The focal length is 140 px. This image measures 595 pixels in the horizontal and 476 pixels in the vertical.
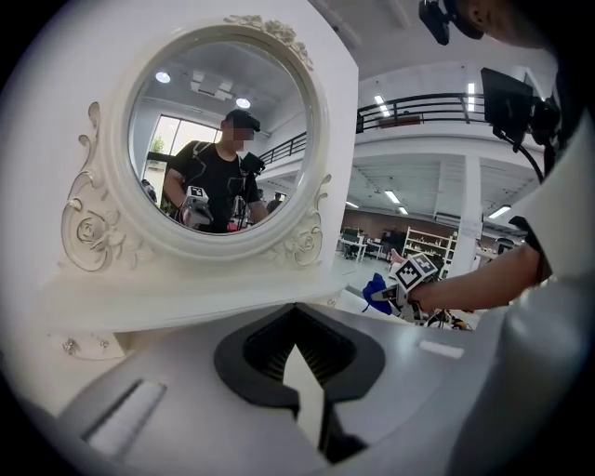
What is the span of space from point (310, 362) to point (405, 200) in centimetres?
555.3

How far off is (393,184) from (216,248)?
4.527 meters

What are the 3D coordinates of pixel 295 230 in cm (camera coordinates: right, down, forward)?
(0.4, -1.4, 39.2)

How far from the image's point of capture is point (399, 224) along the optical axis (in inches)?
185.94

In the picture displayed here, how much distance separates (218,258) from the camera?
26.9cm

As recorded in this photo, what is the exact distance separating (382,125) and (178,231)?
341.9cm

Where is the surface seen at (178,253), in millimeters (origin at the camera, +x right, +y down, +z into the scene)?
(-216, 35, 218)

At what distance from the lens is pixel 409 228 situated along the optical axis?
441.5 cm

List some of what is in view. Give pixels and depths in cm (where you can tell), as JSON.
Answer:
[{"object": "oval mirror", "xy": [223, 139]}, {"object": "cloth", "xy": [376, 303], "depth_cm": 36.9}]

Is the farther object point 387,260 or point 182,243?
point 387,260

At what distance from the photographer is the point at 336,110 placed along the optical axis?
40.5 cm

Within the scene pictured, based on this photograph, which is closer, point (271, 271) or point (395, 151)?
point (271, 271)

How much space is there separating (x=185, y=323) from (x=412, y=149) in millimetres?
2838

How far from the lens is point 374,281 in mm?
401

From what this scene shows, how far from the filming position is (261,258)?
0.350m

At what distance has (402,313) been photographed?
294 millimetres

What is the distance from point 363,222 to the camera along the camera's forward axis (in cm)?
522.1

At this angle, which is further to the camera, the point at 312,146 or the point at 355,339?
the point at 312,146
